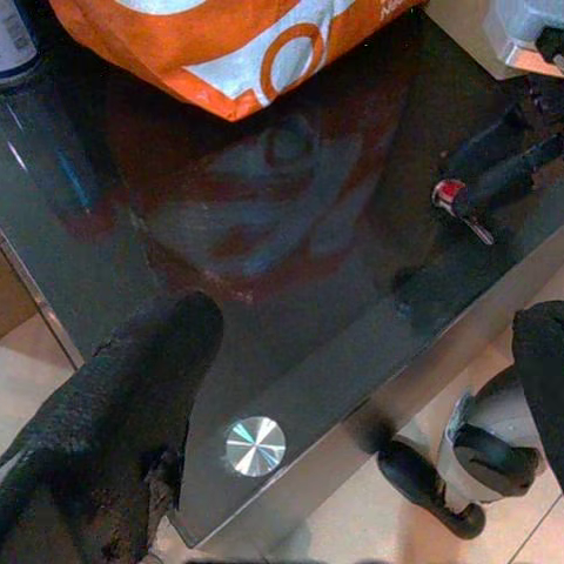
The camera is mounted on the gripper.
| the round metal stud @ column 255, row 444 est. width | 2.9 cm |
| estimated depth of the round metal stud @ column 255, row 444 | 23.0 cm |
